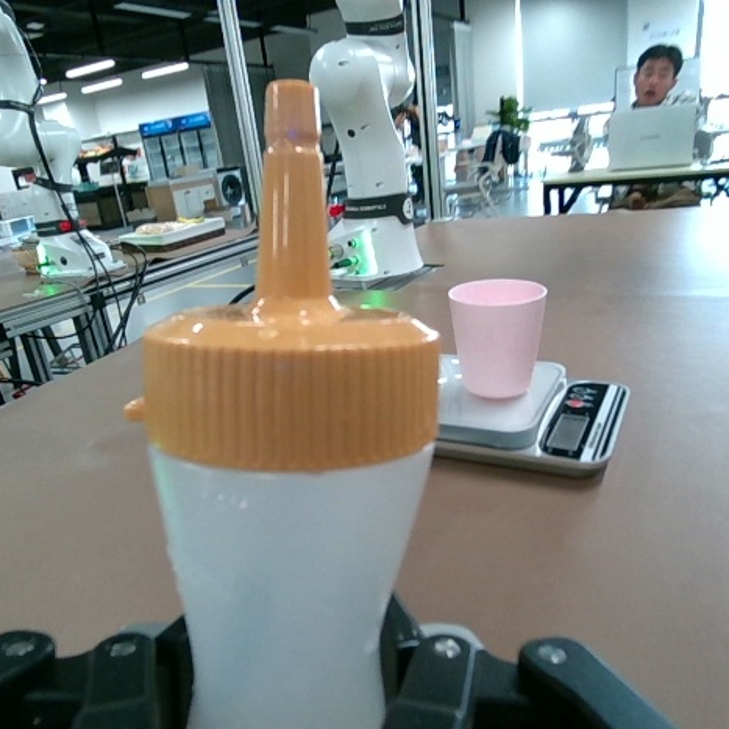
Moving straight at a fixed speed, which of the pale pink cup or the bottle seen at column 288, row 409 would take the camera fewer seconds to touch? Answer: The bottle.
To widen the gap between the pale pink cup and the bottle seen at column 288, row 409 by moving only the pale pink cup, should it be shoved right or left in the image? Answer: Right.
If the camera were level and pointing due south, would the pale pink cup be toward the east or west? Answer: West.
If depth is the z coordinate along the optical axis, pointing away from the lens, is the depth of the bottle seen at column 288, row 409 higher than that of the pale pink cup? Answer: No.
